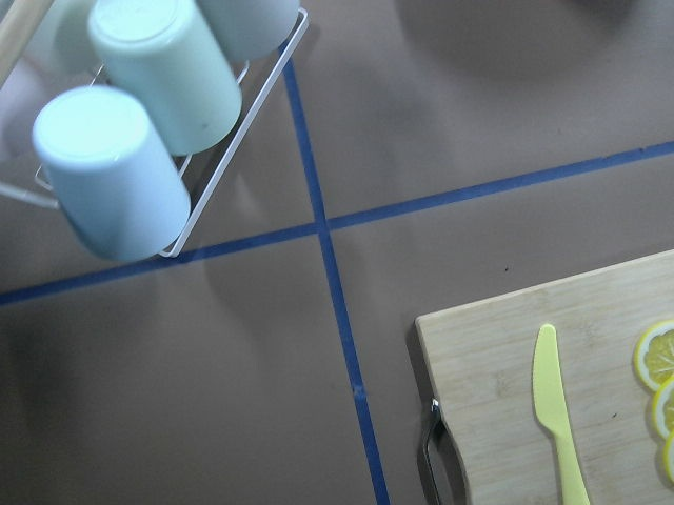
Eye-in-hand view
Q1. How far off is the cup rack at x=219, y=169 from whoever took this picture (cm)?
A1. That's 39.9 cm.

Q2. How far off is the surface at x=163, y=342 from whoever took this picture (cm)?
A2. That's 39.0 cm.

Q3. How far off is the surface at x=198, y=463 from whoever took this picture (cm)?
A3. That's 38.0 cm.

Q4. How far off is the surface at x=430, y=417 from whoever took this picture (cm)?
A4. That's 37.8 cm.

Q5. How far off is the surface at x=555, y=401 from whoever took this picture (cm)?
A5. That's 36.1 cm.

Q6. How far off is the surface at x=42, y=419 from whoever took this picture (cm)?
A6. That's 38.6 cm.

